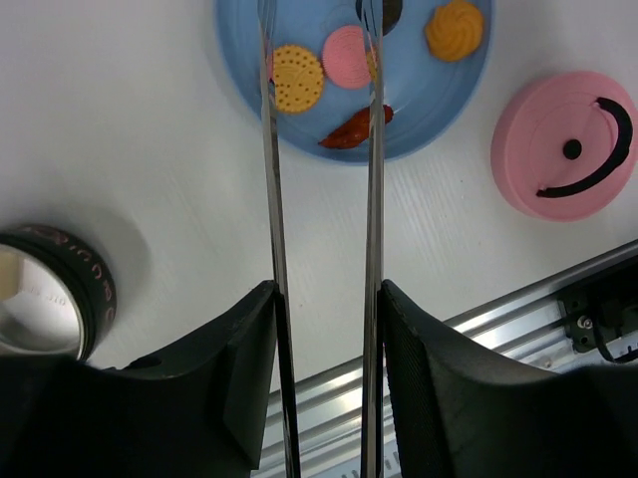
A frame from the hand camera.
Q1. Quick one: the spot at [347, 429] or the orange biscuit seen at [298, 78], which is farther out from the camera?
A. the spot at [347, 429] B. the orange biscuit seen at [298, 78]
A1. A.

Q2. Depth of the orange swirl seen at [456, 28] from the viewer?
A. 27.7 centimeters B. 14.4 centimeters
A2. A.

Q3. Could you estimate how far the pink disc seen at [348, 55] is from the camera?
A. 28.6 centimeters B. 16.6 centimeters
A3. A.

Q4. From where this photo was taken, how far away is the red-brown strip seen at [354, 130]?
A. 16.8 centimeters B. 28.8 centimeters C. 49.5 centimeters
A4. B.

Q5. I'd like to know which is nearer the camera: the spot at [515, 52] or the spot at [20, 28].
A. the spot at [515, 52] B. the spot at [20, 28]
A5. B.

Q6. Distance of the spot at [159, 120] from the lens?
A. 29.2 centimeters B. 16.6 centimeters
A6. A.

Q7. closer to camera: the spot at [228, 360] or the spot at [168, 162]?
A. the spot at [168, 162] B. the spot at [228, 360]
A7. B.

